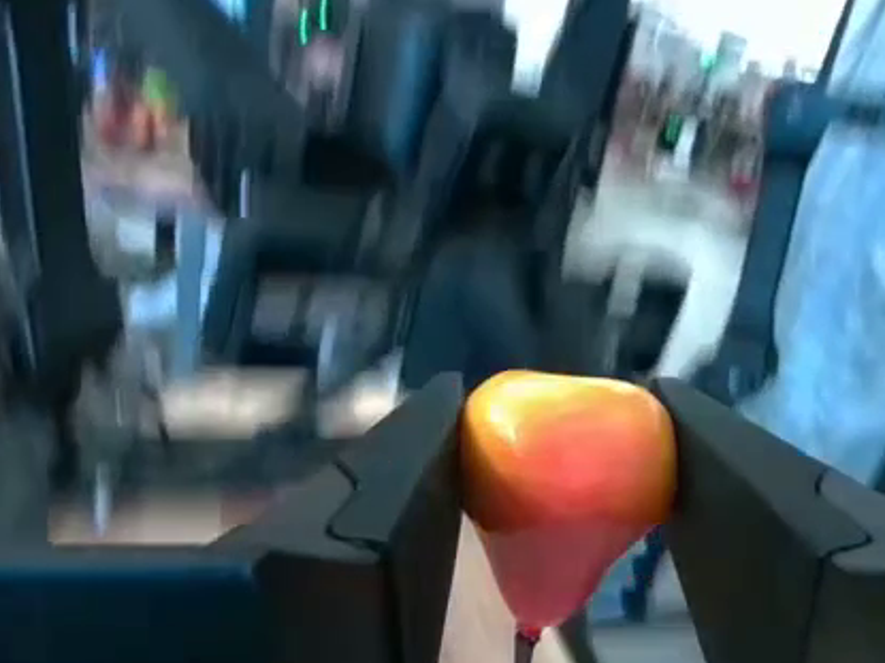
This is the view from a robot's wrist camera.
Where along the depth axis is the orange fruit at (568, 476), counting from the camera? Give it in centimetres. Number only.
8.5

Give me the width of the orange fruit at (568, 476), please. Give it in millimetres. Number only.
28

